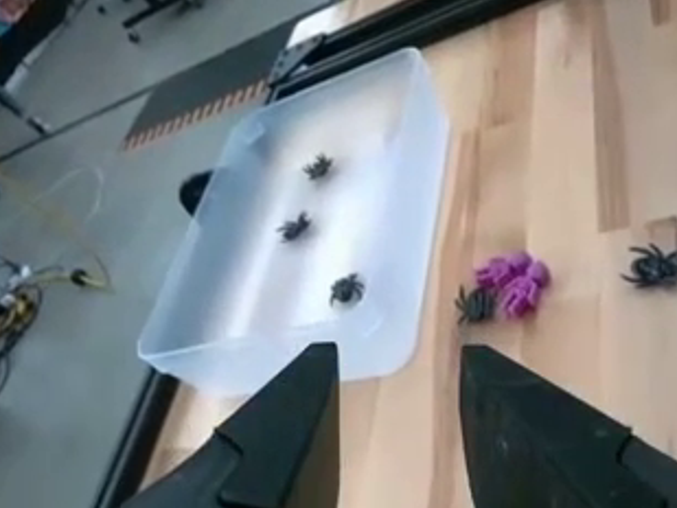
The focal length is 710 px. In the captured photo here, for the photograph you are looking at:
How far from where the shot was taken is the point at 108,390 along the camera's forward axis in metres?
2.19

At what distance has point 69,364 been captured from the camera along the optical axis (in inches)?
95.56

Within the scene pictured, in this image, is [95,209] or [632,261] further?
[95,209]

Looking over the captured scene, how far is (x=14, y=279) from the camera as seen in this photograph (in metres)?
3.12

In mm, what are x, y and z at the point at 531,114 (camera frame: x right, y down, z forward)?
(138, -100, 509)

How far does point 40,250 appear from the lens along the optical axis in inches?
126.51

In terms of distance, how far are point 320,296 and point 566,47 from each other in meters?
0.27

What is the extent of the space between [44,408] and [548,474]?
2522 millimetres

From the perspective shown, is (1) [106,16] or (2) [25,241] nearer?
(2) [25,241]

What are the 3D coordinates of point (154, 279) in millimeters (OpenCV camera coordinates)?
(-643, 88, 2478)

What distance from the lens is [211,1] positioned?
414.7 centimetres

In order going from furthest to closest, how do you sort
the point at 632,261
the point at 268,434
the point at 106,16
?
1. the point at 106,16
2. the point at 632,261
3. the point at 268,434

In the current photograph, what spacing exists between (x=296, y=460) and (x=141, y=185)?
3.12 meters

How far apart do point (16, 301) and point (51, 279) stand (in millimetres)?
170

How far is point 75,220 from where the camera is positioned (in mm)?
3214

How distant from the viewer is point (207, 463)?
68 millimetres

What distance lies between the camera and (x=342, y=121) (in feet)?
2.03

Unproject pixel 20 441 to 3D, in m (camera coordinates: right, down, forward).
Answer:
(-1.029, 0.606, 2.285)

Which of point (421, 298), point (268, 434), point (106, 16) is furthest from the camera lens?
point (106, 16)

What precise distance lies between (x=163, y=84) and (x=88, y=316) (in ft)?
5.22

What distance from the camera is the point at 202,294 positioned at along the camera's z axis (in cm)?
53.5

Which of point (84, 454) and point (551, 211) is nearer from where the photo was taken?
point (551, 211)

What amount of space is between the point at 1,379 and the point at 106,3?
11.804ft
